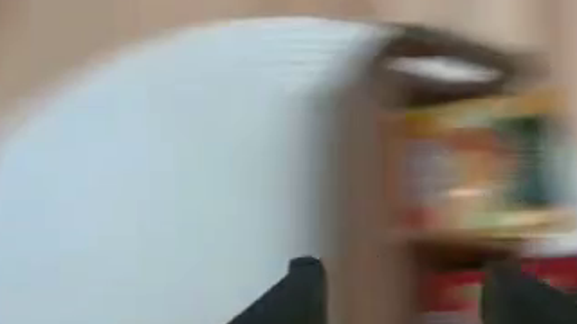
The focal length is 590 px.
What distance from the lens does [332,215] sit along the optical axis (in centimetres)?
25.2

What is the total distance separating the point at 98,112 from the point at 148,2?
5.9cm

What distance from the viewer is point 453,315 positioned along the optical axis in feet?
0.682

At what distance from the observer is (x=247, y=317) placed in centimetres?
8.1

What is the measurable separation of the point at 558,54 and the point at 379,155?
6.58 inches

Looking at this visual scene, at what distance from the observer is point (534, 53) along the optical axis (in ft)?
1.114

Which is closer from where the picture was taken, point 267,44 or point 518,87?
point 518,87

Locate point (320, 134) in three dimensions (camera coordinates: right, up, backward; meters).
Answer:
(0.015, 0.012, -0.266)

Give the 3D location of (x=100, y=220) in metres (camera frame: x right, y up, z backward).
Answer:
(-0.068, -0.022, -0.221)

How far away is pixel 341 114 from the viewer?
0.274 metres

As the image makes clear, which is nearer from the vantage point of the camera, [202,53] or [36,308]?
[36,308]

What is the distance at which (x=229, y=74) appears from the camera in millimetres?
263

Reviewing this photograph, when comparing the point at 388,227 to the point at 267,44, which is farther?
the point at 267,44

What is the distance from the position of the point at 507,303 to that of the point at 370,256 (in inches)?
5.98

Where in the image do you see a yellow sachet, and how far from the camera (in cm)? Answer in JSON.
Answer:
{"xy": [480, 164], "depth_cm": 23.1}

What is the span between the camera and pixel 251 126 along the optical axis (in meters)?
0.257

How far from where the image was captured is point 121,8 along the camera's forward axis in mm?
261

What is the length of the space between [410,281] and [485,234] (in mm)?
34
